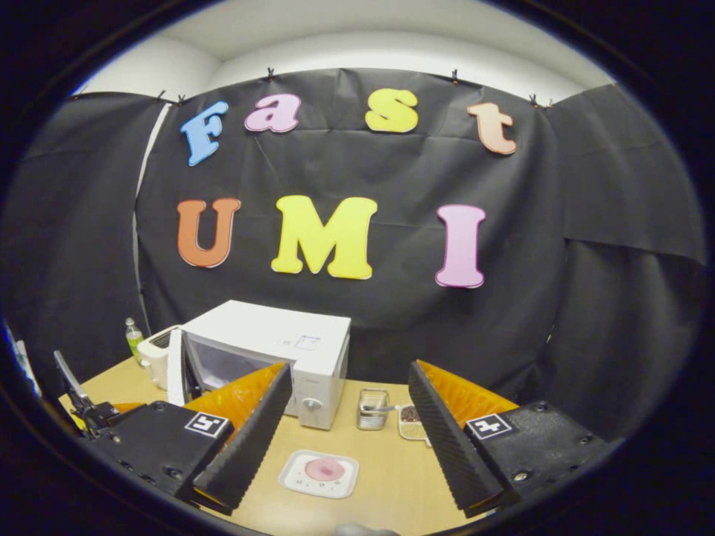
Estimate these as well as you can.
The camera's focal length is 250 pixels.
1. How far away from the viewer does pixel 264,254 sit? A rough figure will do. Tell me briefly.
The depth at pixel 264,254 is 774 mm.
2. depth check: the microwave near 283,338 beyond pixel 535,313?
No
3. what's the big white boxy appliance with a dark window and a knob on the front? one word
microwave
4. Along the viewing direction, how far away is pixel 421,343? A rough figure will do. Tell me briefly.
The camera is separated from pixel 421,343 by 797 mm.
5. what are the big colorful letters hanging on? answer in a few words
a black curtain
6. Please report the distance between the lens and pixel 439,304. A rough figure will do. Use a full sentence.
In this image, the depth of pixel 439,304 is roughly 771 mm.
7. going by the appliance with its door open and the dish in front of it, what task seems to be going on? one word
heating
